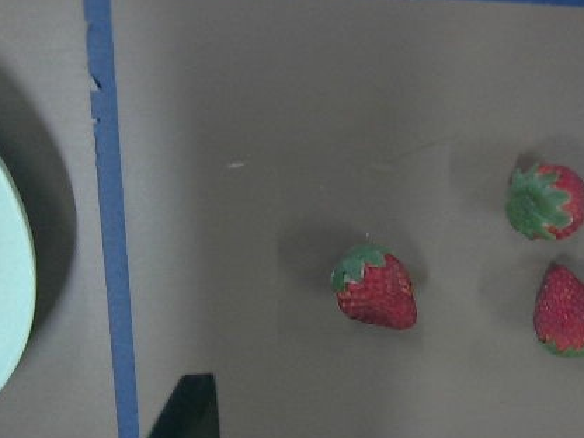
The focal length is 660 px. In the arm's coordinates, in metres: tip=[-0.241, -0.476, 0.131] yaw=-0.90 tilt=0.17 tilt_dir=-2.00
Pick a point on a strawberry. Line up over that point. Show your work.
Strawberry: at (371, 282)
Going straight down, the gripper lands at: (375, 217)
Offset right in the image ≈ -0.003 m
Offset up in the image ≈ -0.018 m
Image right, in the arm's axes = (cos(yaw), sin(yaw)) = (cos(-0.90), sin(-0.90)) = (0.622, -0.783)
Image up, in the arm's axes = (-sin(yaw), cos(yaw)) = (0.783, 0.622)
Move = offset right × image right + offset up × image up = -0.003 × (0.622, -0.783) + (-0.018) × (0.783, 0.622) = (-0.016, -0.009) m
New position = tip + move = (-0.241, -0.476) + (-0.016, -0.009) = (-0.257, -0.485) m
Length of the move = √((-0.016)² + (-0.009)²) = 0.018 m
Lined up already (within 0.02 m)? 0.018 < 0.02, so yes
